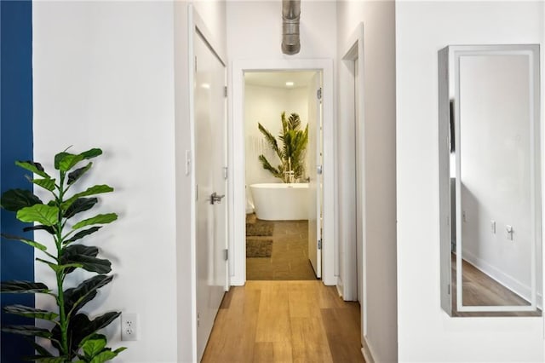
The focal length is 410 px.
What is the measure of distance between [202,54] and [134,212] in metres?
1.09

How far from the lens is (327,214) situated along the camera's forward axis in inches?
137

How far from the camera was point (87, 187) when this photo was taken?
174 cm

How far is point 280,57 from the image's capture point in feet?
11.3

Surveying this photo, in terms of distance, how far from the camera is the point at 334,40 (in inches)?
135

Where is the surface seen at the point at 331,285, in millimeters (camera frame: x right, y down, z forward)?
(506, 884, 3535)

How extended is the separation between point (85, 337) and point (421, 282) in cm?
119

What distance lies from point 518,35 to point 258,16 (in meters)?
2.59

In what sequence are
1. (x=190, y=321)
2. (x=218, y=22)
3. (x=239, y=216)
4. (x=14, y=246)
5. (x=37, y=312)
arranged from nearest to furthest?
(x=37, y=312)
(x=14, y=246)
(x=190, y=321)
(x=218, y=22)
(x=239, y=216)

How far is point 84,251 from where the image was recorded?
1.51m

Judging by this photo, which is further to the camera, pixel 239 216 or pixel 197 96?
pixel 239 216

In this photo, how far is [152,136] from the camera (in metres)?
1.73

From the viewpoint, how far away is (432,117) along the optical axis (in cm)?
126

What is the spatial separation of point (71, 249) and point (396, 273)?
1153 mm

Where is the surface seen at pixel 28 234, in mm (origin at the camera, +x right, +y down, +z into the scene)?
(-1020, 223, 1729)

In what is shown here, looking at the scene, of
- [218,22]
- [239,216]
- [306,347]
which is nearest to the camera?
[306,347]

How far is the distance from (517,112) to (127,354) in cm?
171

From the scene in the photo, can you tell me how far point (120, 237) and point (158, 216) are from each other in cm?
19

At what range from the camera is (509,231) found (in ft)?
3.72

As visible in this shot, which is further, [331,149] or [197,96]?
[331,149]

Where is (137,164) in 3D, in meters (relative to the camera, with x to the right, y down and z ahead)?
(-0.57, -0.07, 1.74)

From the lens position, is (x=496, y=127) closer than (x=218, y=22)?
Yes

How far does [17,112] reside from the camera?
1671 mm
